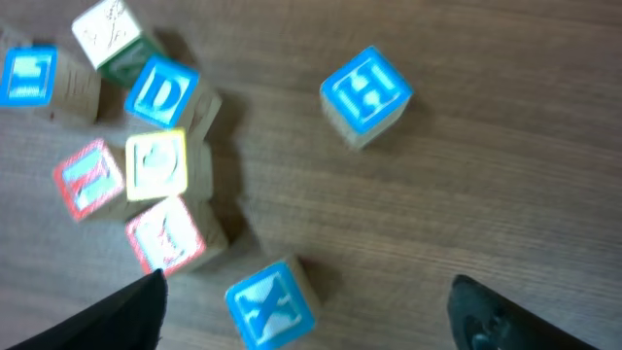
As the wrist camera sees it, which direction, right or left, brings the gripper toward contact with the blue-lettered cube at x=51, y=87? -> Left
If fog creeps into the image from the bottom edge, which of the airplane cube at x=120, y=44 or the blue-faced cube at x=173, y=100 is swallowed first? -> The blue-faced cube
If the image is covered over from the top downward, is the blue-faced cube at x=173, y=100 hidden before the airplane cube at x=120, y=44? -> No
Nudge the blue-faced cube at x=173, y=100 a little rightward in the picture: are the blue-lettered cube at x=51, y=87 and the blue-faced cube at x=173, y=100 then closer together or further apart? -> Further apart
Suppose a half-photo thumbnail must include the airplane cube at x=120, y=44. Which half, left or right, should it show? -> Left
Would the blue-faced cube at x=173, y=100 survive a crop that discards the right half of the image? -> Yes
